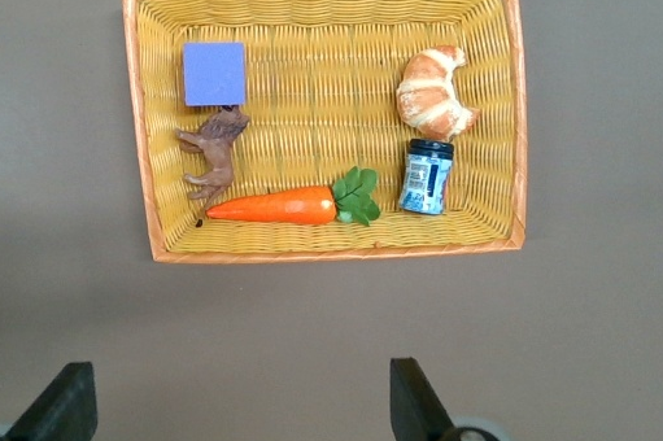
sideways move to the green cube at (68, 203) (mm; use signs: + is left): green cube not visible
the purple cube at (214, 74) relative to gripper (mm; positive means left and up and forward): 48, 129, 350
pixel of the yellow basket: (139, 131)
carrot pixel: (275, 209)
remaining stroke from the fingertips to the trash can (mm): not in frame
